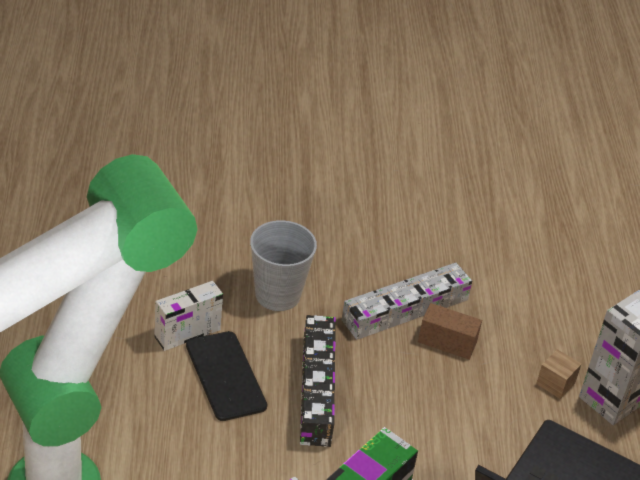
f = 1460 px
- Camera distance of the cube near (x=558, y=373)? Measure in feet. Digits only.
= 6
- camera to the point at (x=462, y=22) distance pls
Measure in feet. Digits only.
= 9
- Depth estimate for the box near (x=318, y=381), please. Measure in feet. Digits only.
= 6
- Is the point at (x=542, y=470) farther from the camera than the point at (x=539, y=256), or is it the other way around?
= point at (x=539, y=256)
- So which is further, the point at (x=208, y=195) or the point at (x=50, y=352)?
= point at (x=208, y=195)
- Please report the distance between the lens and the point at (x=618, y=98). Measure in feet. Digits only.
= 8
